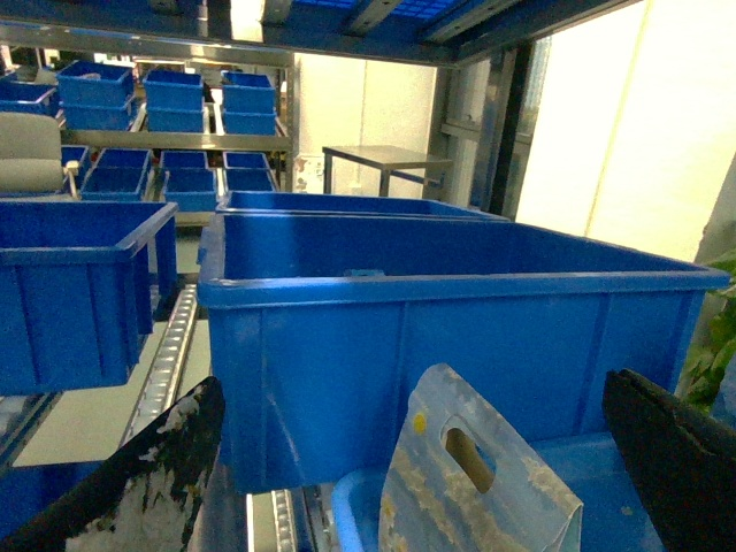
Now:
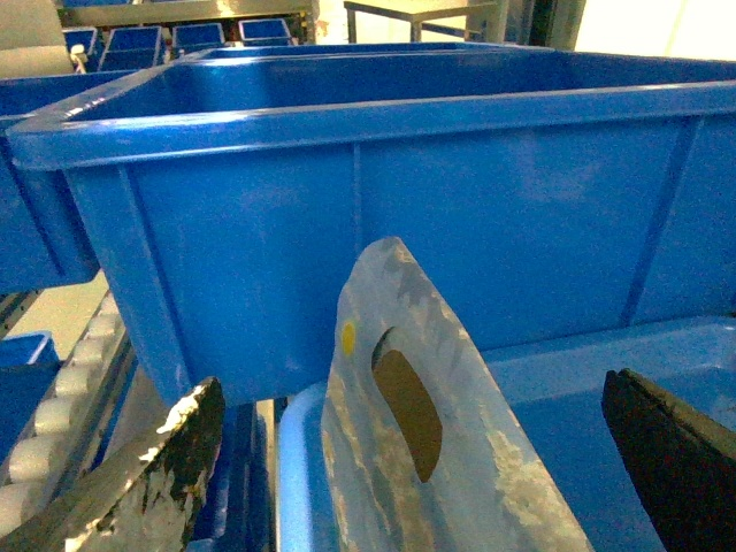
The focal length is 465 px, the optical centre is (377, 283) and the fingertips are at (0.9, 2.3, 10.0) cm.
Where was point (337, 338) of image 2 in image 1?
[407, 424]
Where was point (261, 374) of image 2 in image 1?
[314, 464]
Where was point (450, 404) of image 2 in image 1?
[498, 449]
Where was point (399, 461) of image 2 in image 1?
[464, 489]
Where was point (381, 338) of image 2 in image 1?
[446, 421]
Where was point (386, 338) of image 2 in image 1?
[449, 421]
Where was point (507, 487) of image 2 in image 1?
[534, 478]
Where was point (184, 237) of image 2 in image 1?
[287, 358]
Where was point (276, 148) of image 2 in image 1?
[359, 303]
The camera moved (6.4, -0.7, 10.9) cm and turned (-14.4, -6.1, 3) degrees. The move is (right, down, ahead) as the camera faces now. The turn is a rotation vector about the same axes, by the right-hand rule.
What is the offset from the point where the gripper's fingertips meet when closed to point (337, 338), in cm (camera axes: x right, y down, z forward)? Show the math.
Same point in image 1: (407, 424)
Lens distortion: small
Corrected for the turn = (407, 424) rotated by (14.4, 6.1, -3) degrees = (459, 301)
Disparity in x = 459 − 337 = 122 px
Pixels from centre = 459 − 377 = 82 px
Depth = (focal length × move right − pixels from centre × move ahead) / disparity = (465 × 6.4 − 82 × 10.9) / 122 = (2976 − 893.8) / 122 = 2082.2 / 122 = 17.1 cm
Right of the camera = (x − centre x) × depth / focal length = (337 − 377) × 17.1 / 465 = -1.5 cm
Down from the camera = (y − centre y) × depth / focal length = (338 − 283) × 17.1 / 465 = 2.0 cm
Offset = (right, down, depth) − fingertips = (-1.5, 2.0, 17.1) − (0.9, 2.3, 10.0) = (-2.4, -0.3, 7.1) cm
Is that point where the fingertips would close? no
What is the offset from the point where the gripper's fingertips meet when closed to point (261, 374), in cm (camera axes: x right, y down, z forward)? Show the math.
Same point in image 1: (314, 464)
Lens distortion: small
Corrected for the turn = (314, 464) rotated by (14.4, 6.1, -3) degrees = (372, 340)
Disparity in x = 372 − 261 = 111 px
Pixels from centre = 372 − 377 = -5 px
Depth = (focal length × move right − pixels from centre × move ahead) / disparity = (465 × 6.4 − (-5) × 10.9) / 111 = (2976 − (-54.5)) / 111 = 3030.5 / 111 = 27.3 cm
Right of the camera = (x − centre x) × depth / focal length = (261 − 377) × 27.3 / 465 = -6.8 cm
Down from the camera = (y − centre y) × depth / focal length = (374 − 283) × 27.3 / 465 = 5.3 cm
Offset = (right, down, depth) − fingertips = (-6.8, 5.3, 27.3) − (0.9, 2.3, 10.0) = (-7.7, 3.0, 17.3) cm
Is that point where the fingertips would close? no
